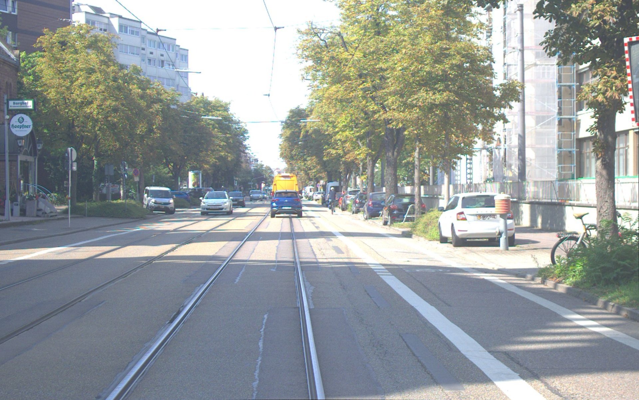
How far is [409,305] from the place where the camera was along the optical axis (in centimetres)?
1485

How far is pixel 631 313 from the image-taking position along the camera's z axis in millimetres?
14325

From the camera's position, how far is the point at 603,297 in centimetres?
1581

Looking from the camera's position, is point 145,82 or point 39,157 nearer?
point 39,157

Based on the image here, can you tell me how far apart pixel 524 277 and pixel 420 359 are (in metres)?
10.5

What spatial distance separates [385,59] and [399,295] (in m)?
30.5

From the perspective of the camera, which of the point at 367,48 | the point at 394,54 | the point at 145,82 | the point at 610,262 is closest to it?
the point at 610,262

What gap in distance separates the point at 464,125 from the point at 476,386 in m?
28.1

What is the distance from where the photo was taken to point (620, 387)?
29.0ft

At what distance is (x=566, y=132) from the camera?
230ft

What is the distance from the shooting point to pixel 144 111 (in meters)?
65.1

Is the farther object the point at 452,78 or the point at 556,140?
the point at 556,140

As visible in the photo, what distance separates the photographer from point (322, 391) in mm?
8692

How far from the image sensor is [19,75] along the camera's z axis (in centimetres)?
6079

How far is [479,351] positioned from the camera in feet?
35.4

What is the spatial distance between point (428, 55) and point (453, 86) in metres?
1.93

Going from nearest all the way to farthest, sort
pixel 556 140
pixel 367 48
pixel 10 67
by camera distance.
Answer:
1. pixel 367 48
2. pixel 10 67
3. pixel 556 140

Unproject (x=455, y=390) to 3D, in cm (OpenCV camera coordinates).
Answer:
(104, 146, 864)

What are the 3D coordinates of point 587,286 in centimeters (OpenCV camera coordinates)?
(402, 133, 1697)

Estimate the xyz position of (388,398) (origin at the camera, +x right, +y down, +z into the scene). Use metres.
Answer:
(0.52, 1.48, 8.40)

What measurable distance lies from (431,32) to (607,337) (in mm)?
33201

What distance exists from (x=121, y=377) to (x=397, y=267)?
43.3 ft

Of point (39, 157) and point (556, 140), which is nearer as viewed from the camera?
point (39, 157)
